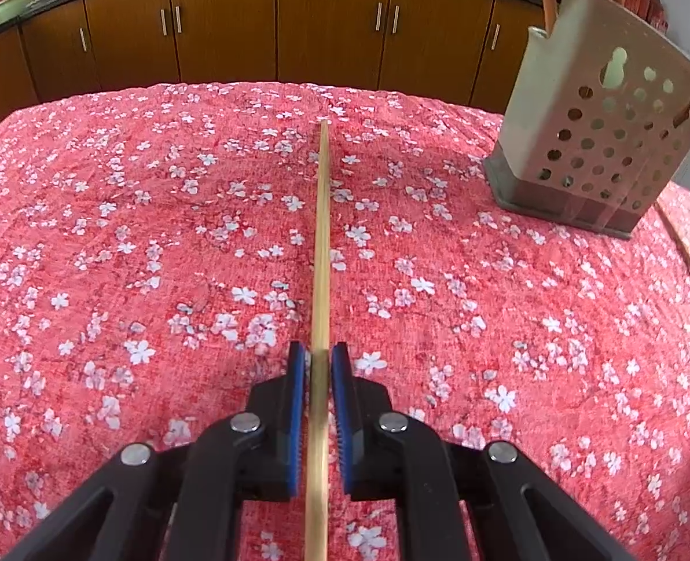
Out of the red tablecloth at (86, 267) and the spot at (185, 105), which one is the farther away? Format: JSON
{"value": "spot at (185, 105)"}
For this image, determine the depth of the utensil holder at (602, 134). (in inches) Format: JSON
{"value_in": 5.8}
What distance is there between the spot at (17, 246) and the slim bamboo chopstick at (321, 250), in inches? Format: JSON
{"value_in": 7.1}
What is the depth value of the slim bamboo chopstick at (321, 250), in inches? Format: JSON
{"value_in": 6.0}
